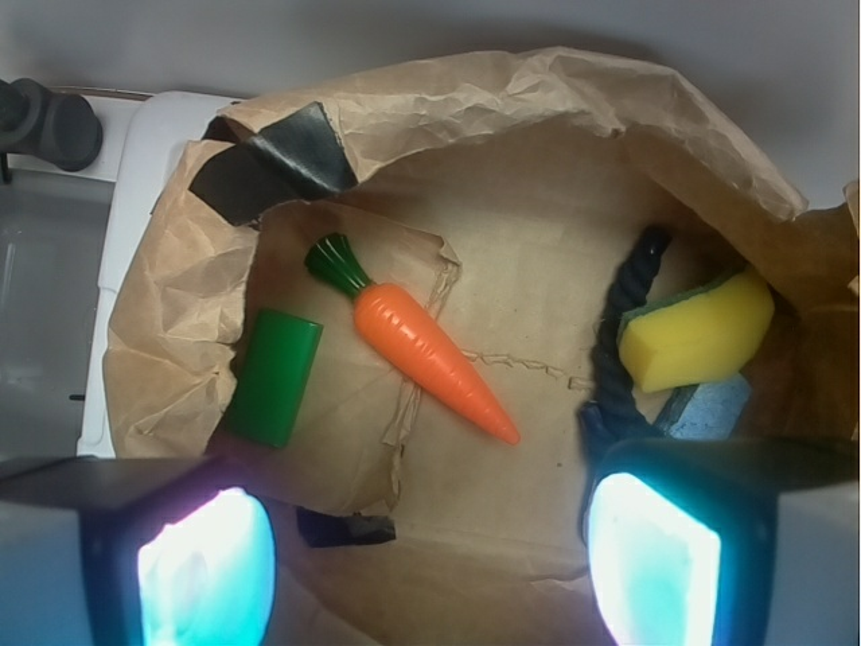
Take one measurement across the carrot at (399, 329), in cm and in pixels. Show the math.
Real span ~ 13.0 cm
Opposite edges: (314, 244), (513, 443)
Apparent span = sqrt((513 - 314)**2 + (443 - 244)**2) = 281 px
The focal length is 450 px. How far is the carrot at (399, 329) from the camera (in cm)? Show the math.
Distance = focal length * real span / apparent span = 450 * 13.0 / 281 = 20.8 cm
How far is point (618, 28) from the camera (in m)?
0.128
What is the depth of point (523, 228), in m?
0.220
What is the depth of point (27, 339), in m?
0.254
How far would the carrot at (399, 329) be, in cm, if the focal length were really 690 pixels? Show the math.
Distance = focal length * real span / apparent span = 690 * 13.0 / 281 = 31.9 cm
